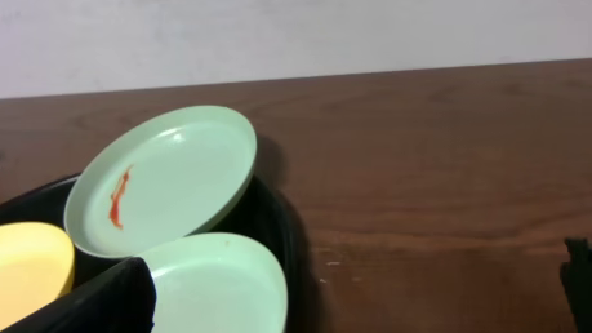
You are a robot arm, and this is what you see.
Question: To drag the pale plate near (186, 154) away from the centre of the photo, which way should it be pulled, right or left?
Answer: left

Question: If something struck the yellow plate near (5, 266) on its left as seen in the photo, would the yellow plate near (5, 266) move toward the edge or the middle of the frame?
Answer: the middle

